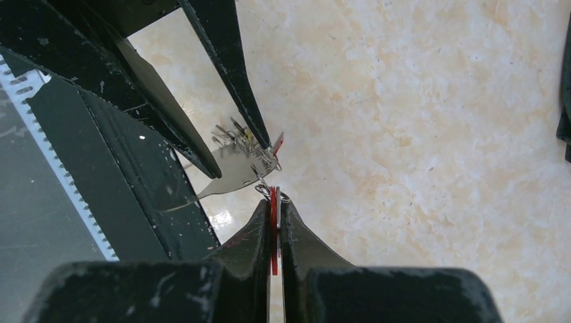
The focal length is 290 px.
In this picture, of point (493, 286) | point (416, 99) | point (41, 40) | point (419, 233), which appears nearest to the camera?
point (41, 40)

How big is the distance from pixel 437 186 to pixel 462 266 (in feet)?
0.45

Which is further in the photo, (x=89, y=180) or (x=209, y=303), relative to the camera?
(x=89, y=180)

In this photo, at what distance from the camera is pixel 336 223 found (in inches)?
15.54

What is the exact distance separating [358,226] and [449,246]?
150mm

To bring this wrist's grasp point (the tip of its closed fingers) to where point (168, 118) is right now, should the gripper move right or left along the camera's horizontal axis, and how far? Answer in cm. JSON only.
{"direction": "left", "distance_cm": 4.3}

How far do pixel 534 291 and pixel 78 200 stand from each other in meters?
0.68

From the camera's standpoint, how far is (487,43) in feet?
1.27

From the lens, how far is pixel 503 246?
1.451 feet

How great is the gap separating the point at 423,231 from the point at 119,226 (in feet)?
1.33

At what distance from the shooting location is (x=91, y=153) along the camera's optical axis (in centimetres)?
33.0

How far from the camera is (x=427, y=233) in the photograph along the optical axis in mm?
419

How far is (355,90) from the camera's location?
0.37 m

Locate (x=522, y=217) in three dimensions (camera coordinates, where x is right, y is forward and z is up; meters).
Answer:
(0.361, 0.439, -0.082)

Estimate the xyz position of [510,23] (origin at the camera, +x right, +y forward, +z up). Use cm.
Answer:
(30.2, 38.6, 18.8)

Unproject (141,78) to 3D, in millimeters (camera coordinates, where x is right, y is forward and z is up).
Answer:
(-53, 106, 31)

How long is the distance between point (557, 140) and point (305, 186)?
1.263ft

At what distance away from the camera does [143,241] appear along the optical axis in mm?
354

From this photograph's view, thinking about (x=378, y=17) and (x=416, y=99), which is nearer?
(x=378, y=17)

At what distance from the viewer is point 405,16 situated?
364 millimetres

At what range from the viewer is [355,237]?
402 mm

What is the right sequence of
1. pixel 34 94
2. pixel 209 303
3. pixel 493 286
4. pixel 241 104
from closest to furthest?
pixel 209 303 < pixel 241 104 < pixel 34 94 < pixel 493 286

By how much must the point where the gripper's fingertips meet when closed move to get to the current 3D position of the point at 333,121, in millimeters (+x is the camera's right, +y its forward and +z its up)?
(65, 223, 74)

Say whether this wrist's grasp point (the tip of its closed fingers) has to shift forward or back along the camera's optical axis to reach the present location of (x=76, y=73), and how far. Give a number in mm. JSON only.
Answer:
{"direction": "back", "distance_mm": 60}

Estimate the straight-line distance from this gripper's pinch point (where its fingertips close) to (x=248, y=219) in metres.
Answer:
0.24

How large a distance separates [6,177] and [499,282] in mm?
684

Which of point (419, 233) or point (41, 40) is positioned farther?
point (419, 233)
